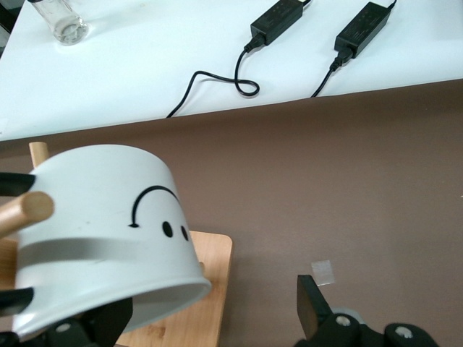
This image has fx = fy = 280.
> Compute the x-y correction (gripper frame, no approach) needed to point the gripper at the cup located at (101,217). Roughly is fine.
50 mm to the left, then 47 mm up
> Say the depth of the cup located at (101,217). Roughly is fine.
around 127 mm
